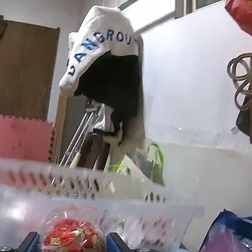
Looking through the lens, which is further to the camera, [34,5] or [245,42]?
[34,5]

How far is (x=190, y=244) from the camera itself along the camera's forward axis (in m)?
0.925

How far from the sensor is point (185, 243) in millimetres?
955

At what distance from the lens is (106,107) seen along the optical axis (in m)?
1.443

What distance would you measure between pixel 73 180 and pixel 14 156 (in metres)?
2.397

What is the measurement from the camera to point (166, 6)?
1.356 meters

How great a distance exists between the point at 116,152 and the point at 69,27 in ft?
6.632

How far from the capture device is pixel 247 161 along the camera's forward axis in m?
0.799

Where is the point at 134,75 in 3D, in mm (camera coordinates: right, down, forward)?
(57, -301, 1481)

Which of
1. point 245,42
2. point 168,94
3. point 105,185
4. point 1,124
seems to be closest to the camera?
point 105,185

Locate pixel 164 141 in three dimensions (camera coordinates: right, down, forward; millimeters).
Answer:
(188, 73, 1232)

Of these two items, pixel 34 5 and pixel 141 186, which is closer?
pixel 141 186

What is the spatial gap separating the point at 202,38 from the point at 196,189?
67.5 cm

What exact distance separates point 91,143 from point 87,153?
81mm

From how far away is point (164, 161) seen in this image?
1197 mm

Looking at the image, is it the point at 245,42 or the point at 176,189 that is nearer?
the point at 245,42

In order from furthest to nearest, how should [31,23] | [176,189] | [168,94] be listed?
[31,23] → [168,94] → [176,189]

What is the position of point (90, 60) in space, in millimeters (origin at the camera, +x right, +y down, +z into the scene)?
(-162, -335, 1228)

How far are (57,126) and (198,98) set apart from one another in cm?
206.0

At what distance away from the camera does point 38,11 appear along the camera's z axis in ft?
9.021

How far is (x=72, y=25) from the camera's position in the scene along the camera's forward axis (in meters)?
2.942

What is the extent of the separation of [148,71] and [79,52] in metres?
0.418

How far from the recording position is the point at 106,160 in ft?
5.476
